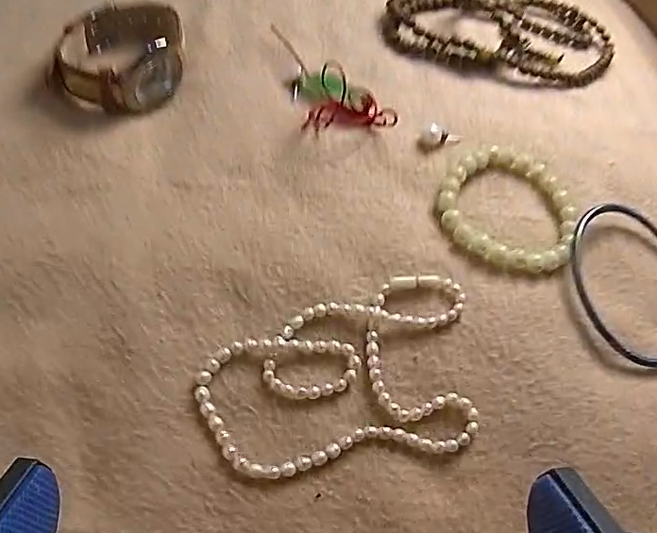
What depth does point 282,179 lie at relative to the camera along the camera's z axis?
218 millimetres

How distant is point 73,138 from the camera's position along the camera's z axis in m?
0.213

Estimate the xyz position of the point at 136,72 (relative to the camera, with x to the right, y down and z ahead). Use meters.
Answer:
(-0.074, -0.078, 0.212)

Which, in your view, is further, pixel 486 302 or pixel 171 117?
pixel 171 117

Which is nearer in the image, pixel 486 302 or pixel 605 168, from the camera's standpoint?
pixel 486 302

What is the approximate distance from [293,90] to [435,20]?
0.104m

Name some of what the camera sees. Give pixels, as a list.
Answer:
- pearl necklace [332,380]

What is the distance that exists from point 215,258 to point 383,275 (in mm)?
59

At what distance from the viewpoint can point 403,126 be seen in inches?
9.58

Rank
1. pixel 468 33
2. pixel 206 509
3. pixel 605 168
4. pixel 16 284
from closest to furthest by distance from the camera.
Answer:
pixel 206 509, pixel 16 284, pixel 605 168, pixel 468 33

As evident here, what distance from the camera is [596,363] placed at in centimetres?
20.1

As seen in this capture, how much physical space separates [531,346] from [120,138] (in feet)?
0.575

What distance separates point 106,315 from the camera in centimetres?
18.0

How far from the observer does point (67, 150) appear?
0.210 meters

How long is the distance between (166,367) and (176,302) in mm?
23

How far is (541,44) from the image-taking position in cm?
30.1

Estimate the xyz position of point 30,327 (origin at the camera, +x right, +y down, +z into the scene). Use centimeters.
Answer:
(-9.8, 1.9, 17.3)

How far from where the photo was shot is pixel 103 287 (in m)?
0.185
